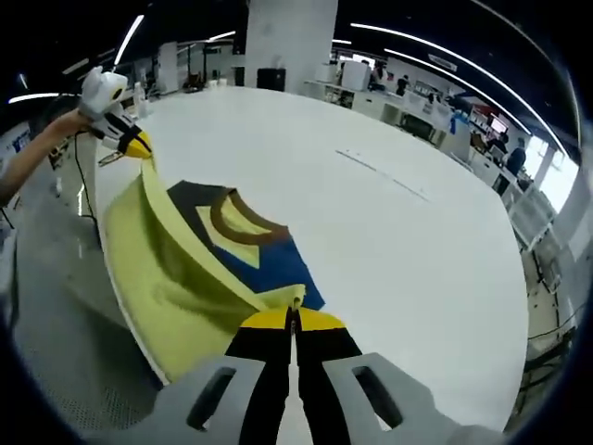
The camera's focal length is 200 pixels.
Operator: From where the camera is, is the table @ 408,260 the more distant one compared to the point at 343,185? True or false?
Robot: false
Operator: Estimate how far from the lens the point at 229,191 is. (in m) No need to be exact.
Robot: 0.33 m or so.
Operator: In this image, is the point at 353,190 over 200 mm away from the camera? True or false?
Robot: true
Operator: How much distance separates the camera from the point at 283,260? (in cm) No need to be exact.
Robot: 24 cm or so.
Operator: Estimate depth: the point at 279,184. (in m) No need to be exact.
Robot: About 0.36 m from the camera.
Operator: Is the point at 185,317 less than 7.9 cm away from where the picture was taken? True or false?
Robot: false
